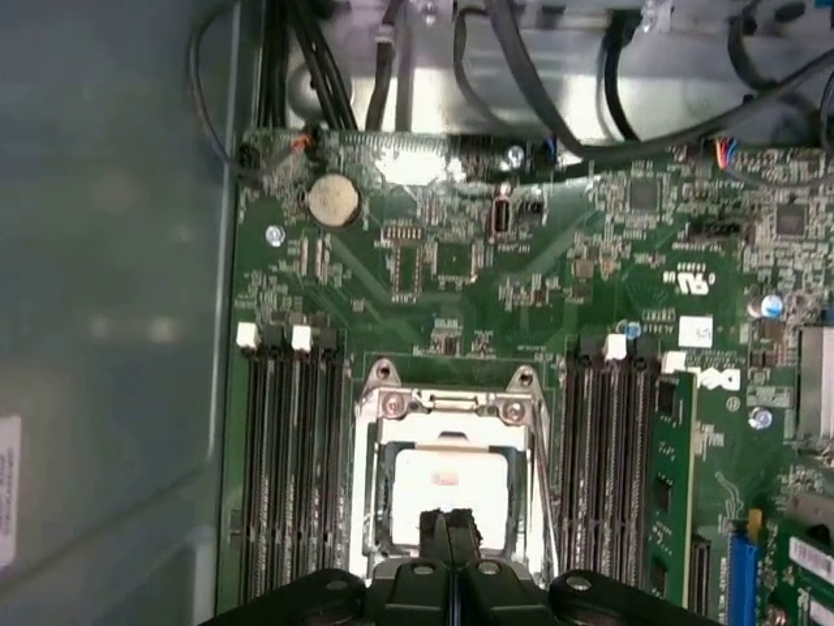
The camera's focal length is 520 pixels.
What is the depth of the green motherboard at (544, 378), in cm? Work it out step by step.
True size ≈ 22.5 cm
Endpoints: (228, 369), (799, 386)
Apparent size = √((799 - 228)² + (386 - 369)²) = 571 px
Depth = focal length × true size / apparent size = 520 × 22.5 / 571 = 20.5 cm
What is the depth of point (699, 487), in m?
0.201
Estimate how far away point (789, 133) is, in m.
0.216
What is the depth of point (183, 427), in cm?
17.7
